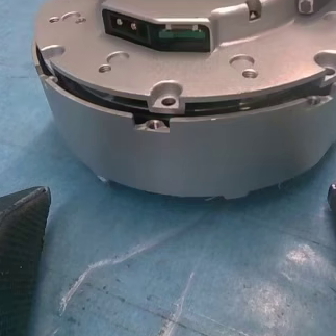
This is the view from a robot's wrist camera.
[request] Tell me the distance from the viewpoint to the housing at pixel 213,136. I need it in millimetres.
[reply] approximately 84 millimetres
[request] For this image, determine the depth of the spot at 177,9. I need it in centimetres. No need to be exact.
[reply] approximately 9 centimetres
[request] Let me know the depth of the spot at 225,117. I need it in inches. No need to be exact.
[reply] approximately 3 inches
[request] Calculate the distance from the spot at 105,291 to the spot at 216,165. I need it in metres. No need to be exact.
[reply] approximately 0.04 metres
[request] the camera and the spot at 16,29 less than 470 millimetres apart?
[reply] yes
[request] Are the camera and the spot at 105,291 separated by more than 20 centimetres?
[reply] no
